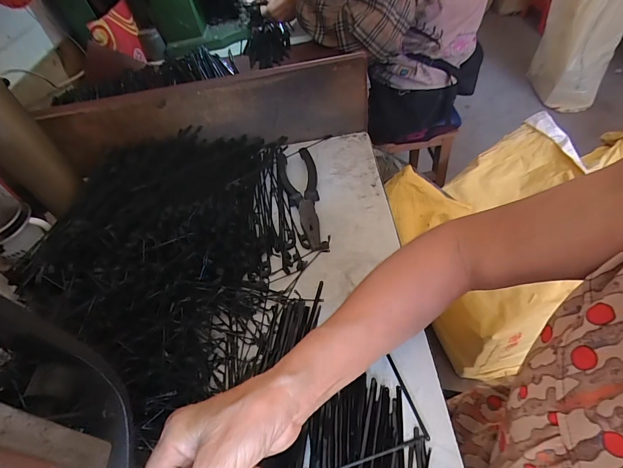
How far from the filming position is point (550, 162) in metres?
0.899

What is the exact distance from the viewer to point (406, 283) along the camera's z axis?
0.292m

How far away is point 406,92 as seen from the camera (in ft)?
2.976

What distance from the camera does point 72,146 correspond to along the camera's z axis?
0.565m

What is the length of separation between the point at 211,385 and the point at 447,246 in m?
0.250

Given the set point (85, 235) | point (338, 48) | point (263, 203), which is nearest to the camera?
point (85, 235)

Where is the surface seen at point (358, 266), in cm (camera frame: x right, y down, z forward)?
(5.3, 3.7, 40.5)

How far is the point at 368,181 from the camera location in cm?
49.2

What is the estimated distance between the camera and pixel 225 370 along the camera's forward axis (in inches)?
13.73

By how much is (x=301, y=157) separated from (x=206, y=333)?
286 mm

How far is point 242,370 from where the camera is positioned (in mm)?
347

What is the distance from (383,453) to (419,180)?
547 millimetres

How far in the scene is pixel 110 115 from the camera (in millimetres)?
531

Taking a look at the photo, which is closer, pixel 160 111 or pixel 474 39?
pixel 160 111

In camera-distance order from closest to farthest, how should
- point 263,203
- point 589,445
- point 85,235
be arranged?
point 589,445
point 85,235
point 263,203

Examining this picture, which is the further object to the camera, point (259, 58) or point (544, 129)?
point (544, 129)

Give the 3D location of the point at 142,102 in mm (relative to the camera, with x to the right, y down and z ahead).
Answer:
(-246, -190, 521)

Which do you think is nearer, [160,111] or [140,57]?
[160,111]

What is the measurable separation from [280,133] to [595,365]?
0.486 meters

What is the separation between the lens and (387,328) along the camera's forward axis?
0.283 meters

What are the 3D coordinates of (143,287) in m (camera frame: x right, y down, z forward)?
(-0.168, 0.054, 0.358)

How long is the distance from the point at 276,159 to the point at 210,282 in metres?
0.224

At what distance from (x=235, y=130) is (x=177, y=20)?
1.677 feet
